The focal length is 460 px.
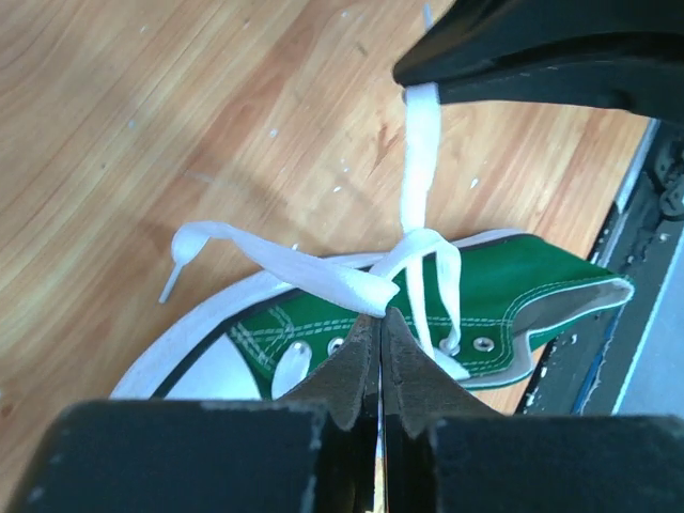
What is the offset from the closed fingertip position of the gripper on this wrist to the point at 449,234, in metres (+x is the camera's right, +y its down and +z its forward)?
(0.051, -0.032, 0.123)

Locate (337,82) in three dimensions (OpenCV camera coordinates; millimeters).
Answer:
(-2, -83, 223)

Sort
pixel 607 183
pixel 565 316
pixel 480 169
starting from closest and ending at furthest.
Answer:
pixel 565 316, pixel 480 169, pixel 607 183

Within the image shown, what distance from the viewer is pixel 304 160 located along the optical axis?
219mm

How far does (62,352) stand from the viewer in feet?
0.58

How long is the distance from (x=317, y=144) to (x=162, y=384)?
123 millimetres

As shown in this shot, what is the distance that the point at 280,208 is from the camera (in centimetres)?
21.5

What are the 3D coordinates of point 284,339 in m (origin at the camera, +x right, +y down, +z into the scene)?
(-0.022, 0.032, 0.182)

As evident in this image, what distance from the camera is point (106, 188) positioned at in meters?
0.18

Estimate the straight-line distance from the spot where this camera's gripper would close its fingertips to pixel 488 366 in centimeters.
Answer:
7.6

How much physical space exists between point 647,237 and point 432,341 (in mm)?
310

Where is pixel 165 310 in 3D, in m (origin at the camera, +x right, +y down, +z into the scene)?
(-0.071, 0.022, 0.194)

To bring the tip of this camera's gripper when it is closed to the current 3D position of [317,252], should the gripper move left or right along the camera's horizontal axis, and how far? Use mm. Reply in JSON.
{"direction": "left", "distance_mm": 24}

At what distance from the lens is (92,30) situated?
0.17m

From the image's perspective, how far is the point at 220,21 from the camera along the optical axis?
19.4 centimetres

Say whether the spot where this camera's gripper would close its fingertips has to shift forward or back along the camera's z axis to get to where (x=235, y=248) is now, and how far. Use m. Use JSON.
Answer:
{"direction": "forward", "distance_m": 0.057}

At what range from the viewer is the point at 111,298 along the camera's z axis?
0.18 meters

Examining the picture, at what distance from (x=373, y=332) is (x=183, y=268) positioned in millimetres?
108

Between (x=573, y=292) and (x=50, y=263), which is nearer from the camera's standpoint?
(x=50, y=263)

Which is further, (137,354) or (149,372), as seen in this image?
(137,354)

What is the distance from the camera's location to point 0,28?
0.16 meters

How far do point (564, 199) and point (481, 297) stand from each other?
15.0cm

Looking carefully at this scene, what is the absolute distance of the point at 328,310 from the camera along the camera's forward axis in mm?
195

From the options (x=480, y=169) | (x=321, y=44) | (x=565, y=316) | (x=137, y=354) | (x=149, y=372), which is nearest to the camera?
(x=149, y=372)

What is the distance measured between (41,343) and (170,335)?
44 millimetres

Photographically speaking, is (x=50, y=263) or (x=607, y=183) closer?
(x=50, y=263)

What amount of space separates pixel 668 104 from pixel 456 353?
0.428 ft
